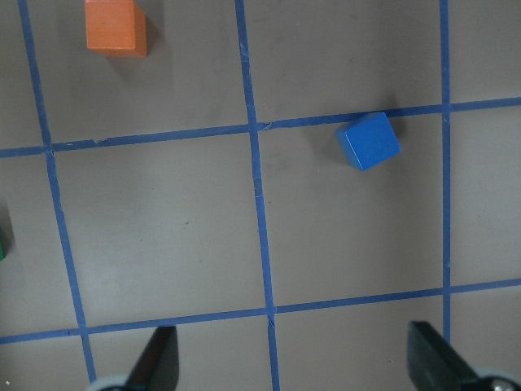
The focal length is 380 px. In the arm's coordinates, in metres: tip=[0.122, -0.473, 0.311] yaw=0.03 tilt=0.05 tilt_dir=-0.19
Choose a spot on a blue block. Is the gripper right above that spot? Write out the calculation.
Blue block: pixel (368, 140)
Spot straight below the gripper: (261, 213)
Offset right in the image: about 0.116 m
Offset up in the image: about 0.088 m
Image right, in the arm's axes = (cos(yaw), sin(yaw)) = (cos(0.03), sin(0.03)) = (1.000, 0.030)
Image up, in the arm's axes = (-sin(yaw), cos(yaw)) = (-0.030, 1.000)
Move = offset right * image right + offset up * image up = 0.116 * (1.000, 0.030) + 0.088 * (-0.030, 1.000) = (0.113, 0.091) m
New position = tip + move = (0.122, -0.473) + (0.113, 0.091) = (0.235, -0.382) m
Distance to move = sqrt(0.113^2 + 0.091^2) = 0.145 m
Lined up (within 0.02 m)? 0.145 >= 0.02, so no
